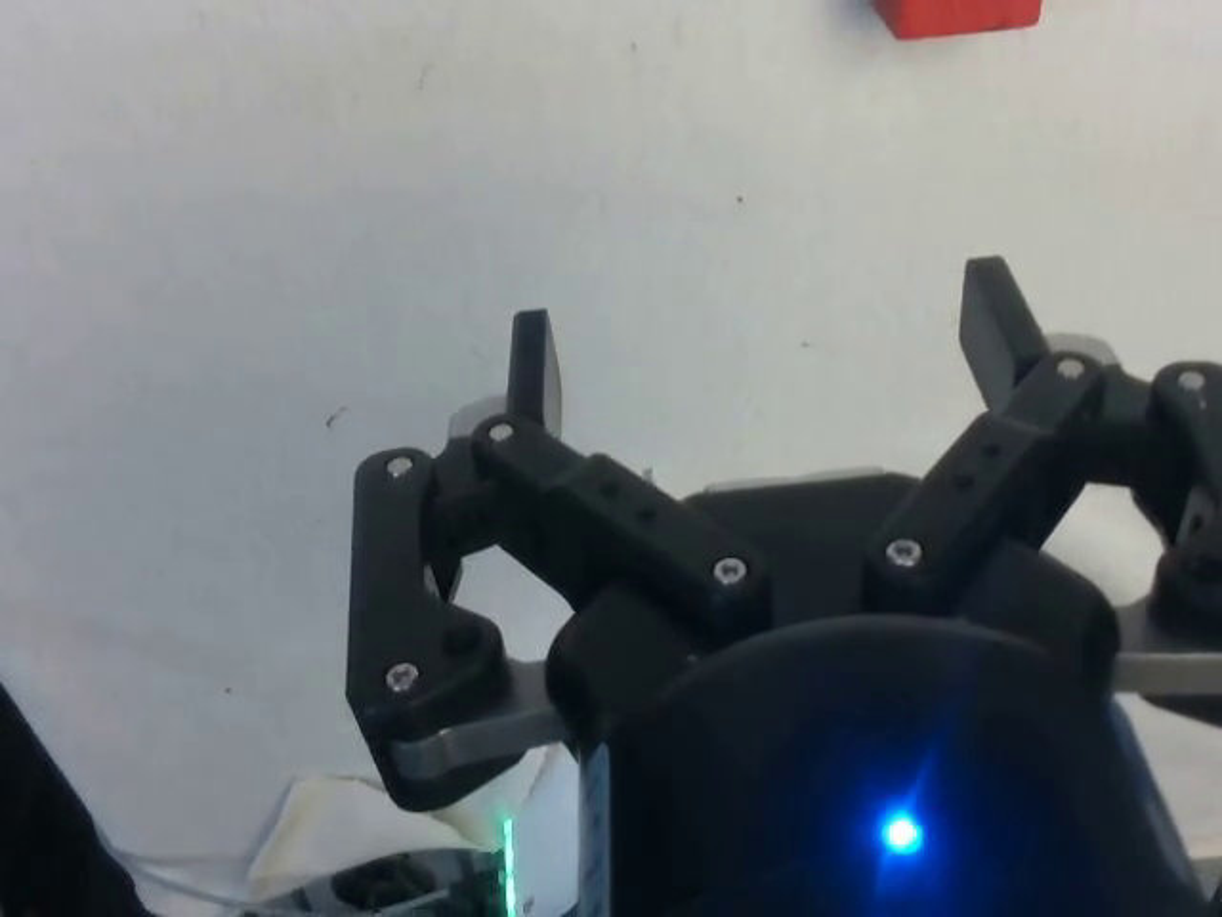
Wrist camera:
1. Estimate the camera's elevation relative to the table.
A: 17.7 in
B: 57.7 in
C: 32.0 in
A: 17.7 in
